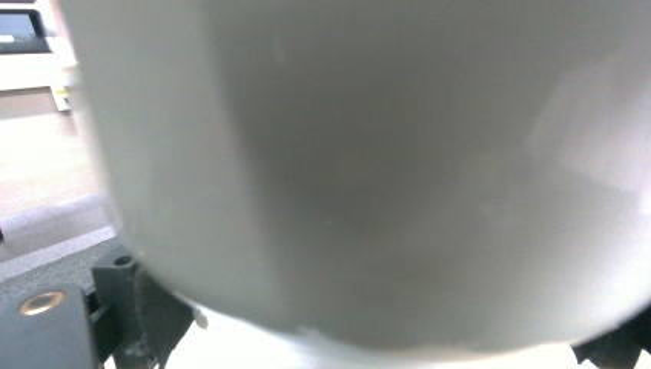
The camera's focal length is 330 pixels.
measured depth of the surface at (40, 43): 125.3 cm
line length the surface at (52, 119) to the surface at (59, 242): 59.6 cm
the surface at (33, 66) z-depth: 108.4 cm
